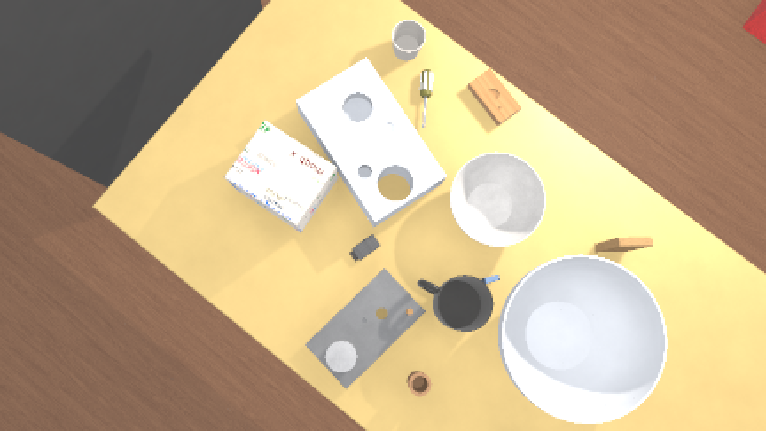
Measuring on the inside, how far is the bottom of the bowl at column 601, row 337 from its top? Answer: 0.12 meters.
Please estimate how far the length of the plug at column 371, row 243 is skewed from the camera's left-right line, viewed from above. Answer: 36°.
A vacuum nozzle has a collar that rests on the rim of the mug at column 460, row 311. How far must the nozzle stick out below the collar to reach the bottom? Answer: 0.08 meters.
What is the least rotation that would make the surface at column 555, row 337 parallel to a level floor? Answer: 0°.
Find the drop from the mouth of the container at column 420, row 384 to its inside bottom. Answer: 0.05 meters.
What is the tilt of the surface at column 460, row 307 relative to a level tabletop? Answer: 0°.
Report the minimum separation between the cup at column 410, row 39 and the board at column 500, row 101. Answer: 0.09 meters.
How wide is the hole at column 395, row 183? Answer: 0.05 meters.
